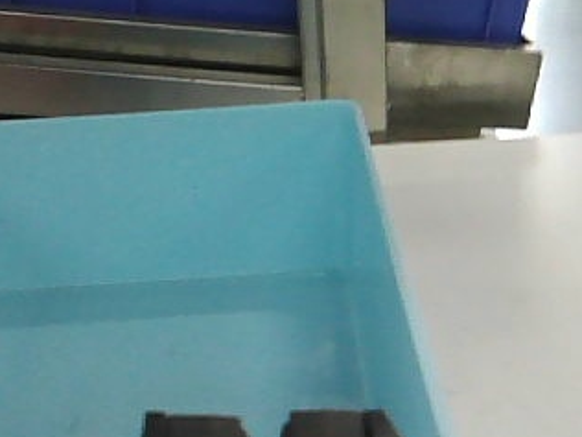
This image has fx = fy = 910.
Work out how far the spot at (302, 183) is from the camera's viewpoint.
48.2cm
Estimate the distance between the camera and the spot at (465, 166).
61.5cm
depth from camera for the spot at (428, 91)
71.4cm
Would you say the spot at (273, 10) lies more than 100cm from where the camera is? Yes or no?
no
